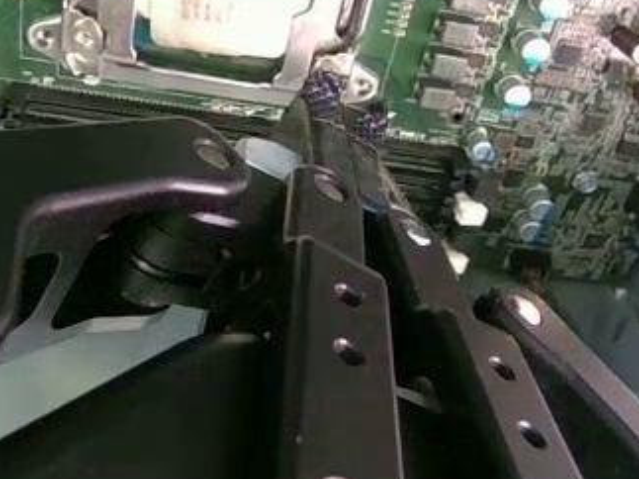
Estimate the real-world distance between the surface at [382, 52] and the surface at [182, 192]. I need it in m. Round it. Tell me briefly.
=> Around 0.14 m, point to point.
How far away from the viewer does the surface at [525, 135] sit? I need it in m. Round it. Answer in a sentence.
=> I'd estimate 0.25 m.
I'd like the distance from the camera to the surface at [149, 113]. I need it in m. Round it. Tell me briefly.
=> 0.23 m from the camera.
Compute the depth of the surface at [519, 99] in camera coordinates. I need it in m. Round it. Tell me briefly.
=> Approximately 0.23 m.
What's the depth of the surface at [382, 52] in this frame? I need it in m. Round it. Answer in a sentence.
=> It's 0.23 m away.
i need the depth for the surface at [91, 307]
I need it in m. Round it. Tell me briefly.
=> Close to 0.10 m.
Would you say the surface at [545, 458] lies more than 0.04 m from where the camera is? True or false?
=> True.
